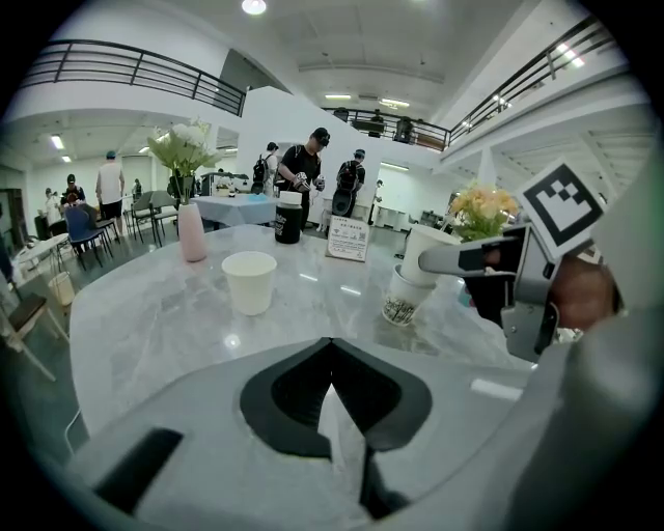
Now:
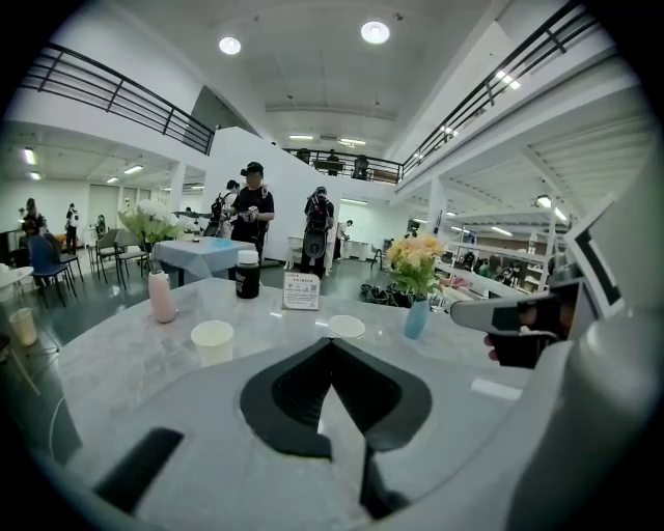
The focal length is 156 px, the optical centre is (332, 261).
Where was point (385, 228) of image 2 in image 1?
[425, 199]
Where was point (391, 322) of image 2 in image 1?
[443, 285]
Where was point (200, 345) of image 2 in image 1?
[235, 277]
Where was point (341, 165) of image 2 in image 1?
[383, 126]
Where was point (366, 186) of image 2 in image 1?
[409, 150]
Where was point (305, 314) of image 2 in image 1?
[351, 265]
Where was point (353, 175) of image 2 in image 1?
[395, 138]
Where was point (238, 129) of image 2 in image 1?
[270, 88]
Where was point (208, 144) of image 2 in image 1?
[239, 106]
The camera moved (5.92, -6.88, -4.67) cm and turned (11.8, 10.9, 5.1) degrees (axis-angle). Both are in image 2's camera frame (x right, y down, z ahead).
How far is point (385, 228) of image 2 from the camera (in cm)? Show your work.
Match in image 1: (425, 199)
Lens distortion: too large to triangulate
Depth ≈ 539.3 cm
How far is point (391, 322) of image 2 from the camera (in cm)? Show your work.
Match in image 1: (443, 285)
Lens distortion: too large to triangulate
Depth ≈ 49.4 cm
